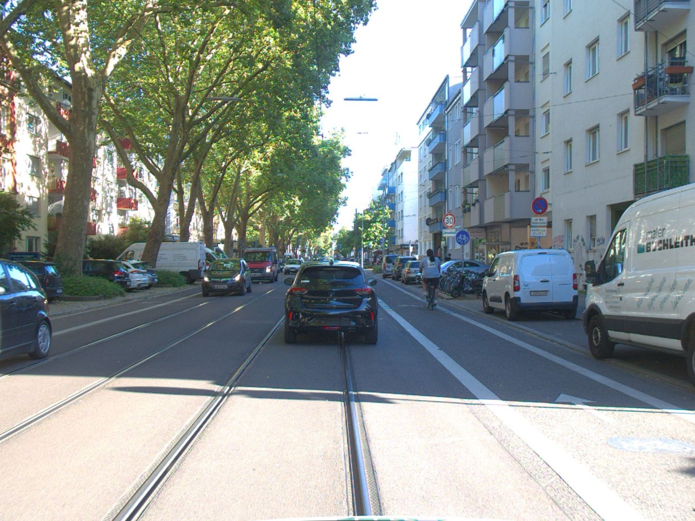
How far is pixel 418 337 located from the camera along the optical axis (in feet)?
45.3

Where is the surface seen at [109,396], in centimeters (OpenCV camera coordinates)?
(-264, 144, 782)

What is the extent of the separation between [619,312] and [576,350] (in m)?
1.84

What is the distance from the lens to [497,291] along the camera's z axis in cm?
2006

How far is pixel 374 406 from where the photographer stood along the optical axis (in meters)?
7.24

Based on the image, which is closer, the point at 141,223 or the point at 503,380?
the point at 503,380

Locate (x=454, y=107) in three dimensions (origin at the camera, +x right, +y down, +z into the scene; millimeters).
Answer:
(9299, -12629, 60677)

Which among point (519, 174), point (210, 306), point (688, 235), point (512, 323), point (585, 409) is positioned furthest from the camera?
point (519, 174)

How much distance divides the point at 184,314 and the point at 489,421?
13.4 meters

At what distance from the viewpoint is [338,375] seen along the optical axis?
9133mm

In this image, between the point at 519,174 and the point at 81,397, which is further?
the point at 519,174

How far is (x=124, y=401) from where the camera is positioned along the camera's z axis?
24.9 feet

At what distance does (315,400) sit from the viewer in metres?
7.62

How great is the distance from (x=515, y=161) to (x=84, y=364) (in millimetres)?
30726

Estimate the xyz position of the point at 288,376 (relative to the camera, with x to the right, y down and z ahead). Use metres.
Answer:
(-0.78, 1.44, 9.19)

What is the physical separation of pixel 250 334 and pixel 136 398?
6242mm

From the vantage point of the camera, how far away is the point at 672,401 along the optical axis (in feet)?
25.4

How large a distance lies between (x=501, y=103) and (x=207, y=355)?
31550 mm

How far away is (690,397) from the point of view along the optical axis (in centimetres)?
812

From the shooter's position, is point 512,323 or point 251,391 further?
point 512,323

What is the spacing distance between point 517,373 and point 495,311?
11762 millimetres

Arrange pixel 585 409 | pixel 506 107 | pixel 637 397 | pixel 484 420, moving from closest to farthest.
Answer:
pixel 484 420, pixel 585 409, pixel 637 397, pixel 506 107

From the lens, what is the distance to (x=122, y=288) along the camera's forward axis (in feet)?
96.3
